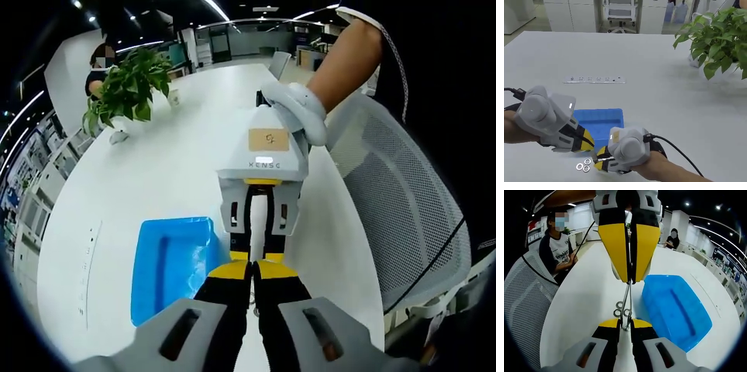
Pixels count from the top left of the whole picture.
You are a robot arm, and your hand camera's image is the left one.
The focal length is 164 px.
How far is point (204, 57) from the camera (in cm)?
484.1
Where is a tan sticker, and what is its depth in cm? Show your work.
Location: (269, 139)
Edge pixels: (248, 139), (288, 139)
Size in the image = 288 - 248 = 40 px
Physical size ≈ 2.5 cm
Distance = focal length * physical size / size in the image = 164 * 2.5 / 40 = 10.2 cm
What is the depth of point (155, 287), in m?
0.188
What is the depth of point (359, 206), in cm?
31.1
